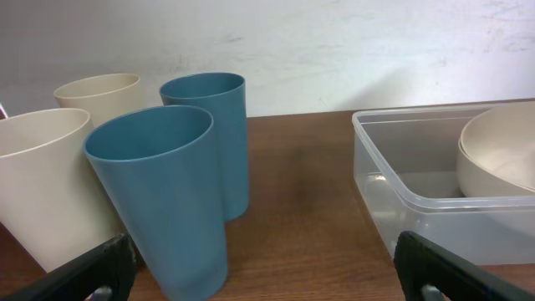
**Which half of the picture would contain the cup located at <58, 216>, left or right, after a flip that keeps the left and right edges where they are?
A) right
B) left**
B)

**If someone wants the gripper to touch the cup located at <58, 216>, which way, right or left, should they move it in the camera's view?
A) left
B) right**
A)

